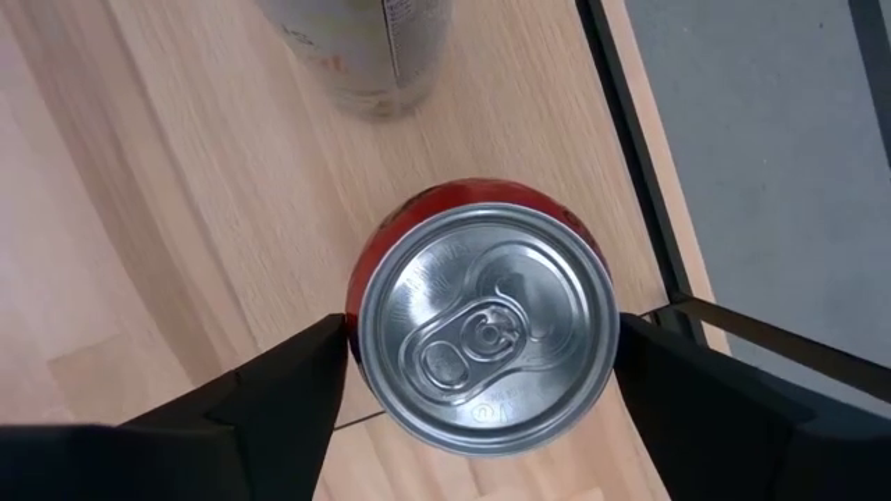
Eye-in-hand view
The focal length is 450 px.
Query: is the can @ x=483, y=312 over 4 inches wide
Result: No
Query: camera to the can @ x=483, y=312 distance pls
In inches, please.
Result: 3.7 inches
